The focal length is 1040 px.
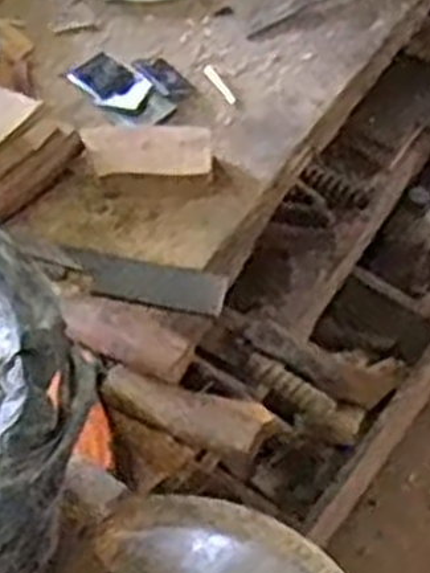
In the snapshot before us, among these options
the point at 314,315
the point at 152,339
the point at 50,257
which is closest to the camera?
the point at 152,339

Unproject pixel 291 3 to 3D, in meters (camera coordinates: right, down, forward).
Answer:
(0.062, -0.229, 0.847)

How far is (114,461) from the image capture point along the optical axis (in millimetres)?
635

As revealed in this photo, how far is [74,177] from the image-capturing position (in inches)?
29.87

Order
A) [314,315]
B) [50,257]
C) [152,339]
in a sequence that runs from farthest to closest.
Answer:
[314,315]
[50,257]
[152,339]

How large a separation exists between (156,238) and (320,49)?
217 millimetres

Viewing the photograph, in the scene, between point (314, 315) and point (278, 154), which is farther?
point (314, 315)

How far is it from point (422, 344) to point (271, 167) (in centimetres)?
61.8

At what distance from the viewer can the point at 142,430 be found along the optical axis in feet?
2.212

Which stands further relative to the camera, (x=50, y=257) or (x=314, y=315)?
(x=314, y=315)

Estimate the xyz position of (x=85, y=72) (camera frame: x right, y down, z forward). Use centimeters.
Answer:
(-9.9, -16.4, 81.2)

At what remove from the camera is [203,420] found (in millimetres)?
646

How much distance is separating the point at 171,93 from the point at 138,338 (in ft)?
0.729

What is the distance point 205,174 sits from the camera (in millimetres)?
741

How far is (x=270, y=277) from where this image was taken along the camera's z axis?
1.167m

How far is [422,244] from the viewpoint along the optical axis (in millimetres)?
1384

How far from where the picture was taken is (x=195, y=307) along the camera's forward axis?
2.323ft

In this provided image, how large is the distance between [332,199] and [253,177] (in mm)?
475

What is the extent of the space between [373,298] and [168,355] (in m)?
0.729

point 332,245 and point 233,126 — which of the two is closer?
point 233,126

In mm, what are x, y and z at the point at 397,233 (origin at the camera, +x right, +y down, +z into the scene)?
(243, -70, 1382)

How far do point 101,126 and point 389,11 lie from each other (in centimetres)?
28.0

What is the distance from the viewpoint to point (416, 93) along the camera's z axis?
1.309 m
